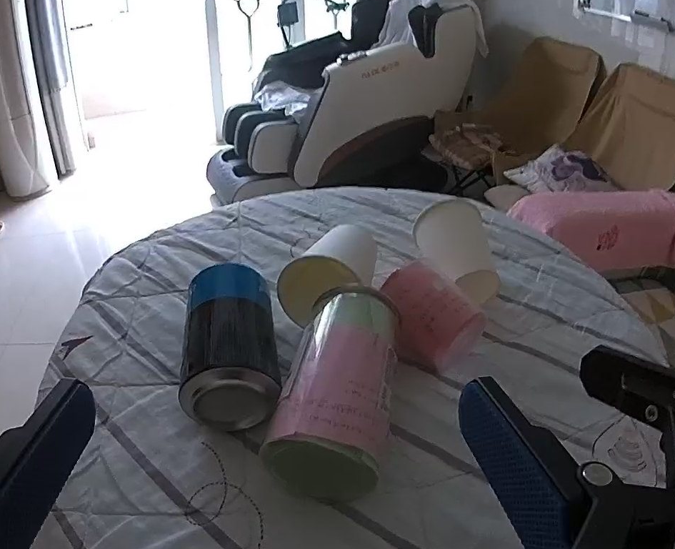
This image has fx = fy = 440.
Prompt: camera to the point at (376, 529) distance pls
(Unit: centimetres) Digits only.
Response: 21.9

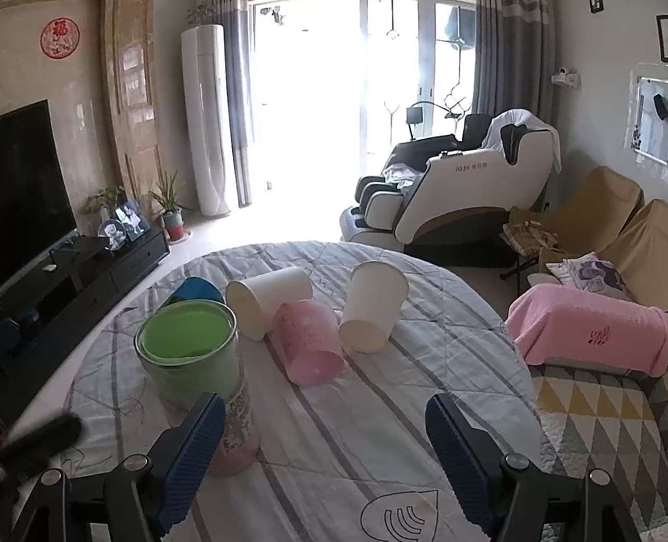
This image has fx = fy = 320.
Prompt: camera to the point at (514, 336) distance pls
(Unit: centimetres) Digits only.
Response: 79.9

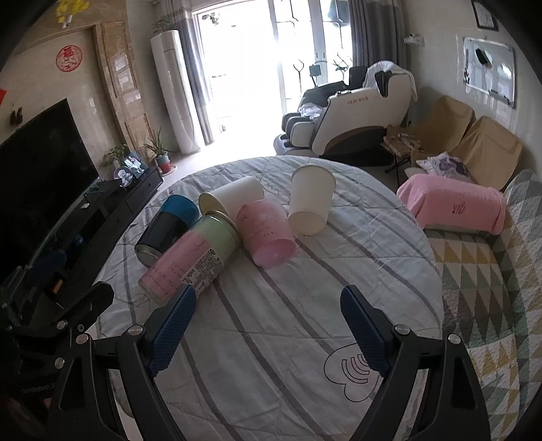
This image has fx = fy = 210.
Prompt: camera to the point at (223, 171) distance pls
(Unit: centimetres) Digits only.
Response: 45.6

